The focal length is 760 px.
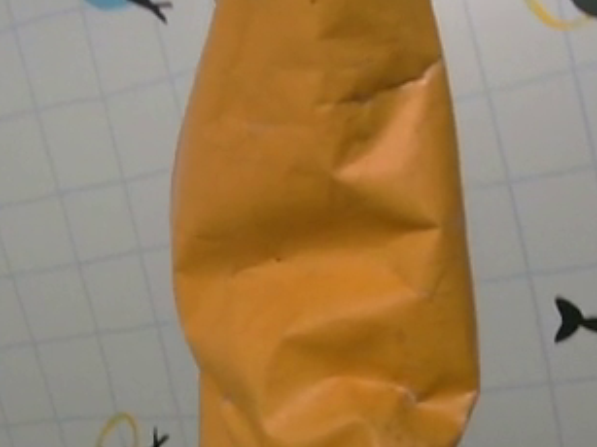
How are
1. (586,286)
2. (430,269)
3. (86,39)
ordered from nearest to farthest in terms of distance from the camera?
(430,269) < (586,286) < (86,39)

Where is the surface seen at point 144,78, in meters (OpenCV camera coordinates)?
(-0.137, -0.129, 0.684)

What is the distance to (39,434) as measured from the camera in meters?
0.799

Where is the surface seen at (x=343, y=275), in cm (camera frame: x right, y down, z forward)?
(0.4, 0.5, 6.7)

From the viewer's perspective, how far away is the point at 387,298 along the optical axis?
6.4 centimetres

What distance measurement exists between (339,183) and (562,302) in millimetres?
556

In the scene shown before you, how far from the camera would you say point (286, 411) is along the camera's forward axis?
0.066 meters

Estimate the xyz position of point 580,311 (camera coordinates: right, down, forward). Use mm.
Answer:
(215, 68, 577)

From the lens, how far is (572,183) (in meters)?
0.565

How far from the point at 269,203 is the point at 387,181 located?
0.035 feet

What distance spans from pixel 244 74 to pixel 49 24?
70.4 centimetres

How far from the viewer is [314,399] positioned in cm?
6.6

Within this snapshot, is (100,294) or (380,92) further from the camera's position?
(100,294)

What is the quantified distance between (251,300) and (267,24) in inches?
0.96

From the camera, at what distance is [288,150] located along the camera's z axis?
0.217 ft

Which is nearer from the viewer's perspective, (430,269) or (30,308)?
(430,269)

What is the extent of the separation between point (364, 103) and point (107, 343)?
719mm

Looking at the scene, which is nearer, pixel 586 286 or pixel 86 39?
pixel 586 286

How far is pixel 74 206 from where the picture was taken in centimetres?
73.4

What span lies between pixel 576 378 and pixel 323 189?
0.575 metres

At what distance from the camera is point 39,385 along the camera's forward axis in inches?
30.99

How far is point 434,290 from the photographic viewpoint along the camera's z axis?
0.063 meters

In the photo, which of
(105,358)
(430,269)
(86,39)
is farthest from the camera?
(105,358)
